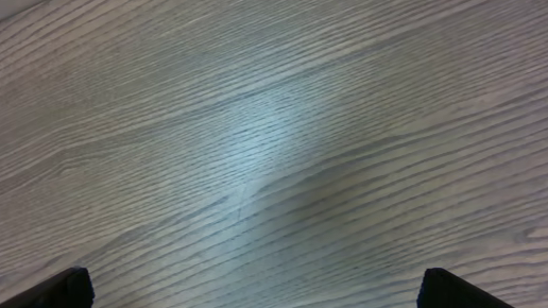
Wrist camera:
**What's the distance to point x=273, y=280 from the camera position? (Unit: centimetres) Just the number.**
33.1

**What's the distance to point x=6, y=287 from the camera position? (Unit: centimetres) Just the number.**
34.8

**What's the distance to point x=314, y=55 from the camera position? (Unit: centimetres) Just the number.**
32.8

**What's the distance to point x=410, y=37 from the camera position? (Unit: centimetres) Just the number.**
32.3

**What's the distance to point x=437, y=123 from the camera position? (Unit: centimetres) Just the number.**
32.2

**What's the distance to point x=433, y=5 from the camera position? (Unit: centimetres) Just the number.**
32.1

